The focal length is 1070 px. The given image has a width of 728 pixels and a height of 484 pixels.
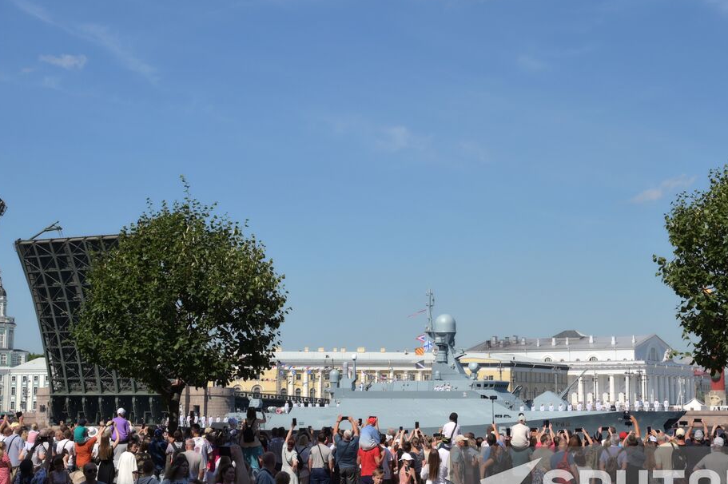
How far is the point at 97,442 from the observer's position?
22.2 meters

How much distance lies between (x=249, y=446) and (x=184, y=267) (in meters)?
20.3

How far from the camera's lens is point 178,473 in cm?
1234

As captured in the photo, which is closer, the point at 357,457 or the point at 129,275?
the point at 357,457

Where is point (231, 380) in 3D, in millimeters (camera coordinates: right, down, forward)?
(-4843, 5073, 39352)

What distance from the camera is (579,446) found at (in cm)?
1936

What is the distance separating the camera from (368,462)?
20714mm

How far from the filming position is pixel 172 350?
36.4 m

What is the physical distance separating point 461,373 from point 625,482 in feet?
99.3

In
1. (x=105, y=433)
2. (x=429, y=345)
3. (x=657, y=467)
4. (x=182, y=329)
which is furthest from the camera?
(x=429, y=345)

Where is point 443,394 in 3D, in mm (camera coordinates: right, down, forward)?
(3107, 5976, 41858)

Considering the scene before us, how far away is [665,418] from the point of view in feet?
175

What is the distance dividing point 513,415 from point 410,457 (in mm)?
21948

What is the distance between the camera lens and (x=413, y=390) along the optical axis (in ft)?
140

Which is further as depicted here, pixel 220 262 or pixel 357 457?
pixel 220 262

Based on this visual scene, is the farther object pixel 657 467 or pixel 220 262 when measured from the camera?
pixel 220 262

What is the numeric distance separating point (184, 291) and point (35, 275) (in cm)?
1816

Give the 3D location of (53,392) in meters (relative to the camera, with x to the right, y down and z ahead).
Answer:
(-16.90, 8.20, 58.99)

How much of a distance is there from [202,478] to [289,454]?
12.0 feet

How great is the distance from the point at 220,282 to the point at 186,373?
10.9ft

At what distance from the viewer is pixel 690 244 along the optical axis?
29495 mm

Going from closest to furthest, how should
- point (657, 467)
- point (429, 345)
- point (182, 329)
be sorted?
point (657, 467) → point (182, 329) → point (429, 345)

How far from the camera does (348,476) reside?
21.1m
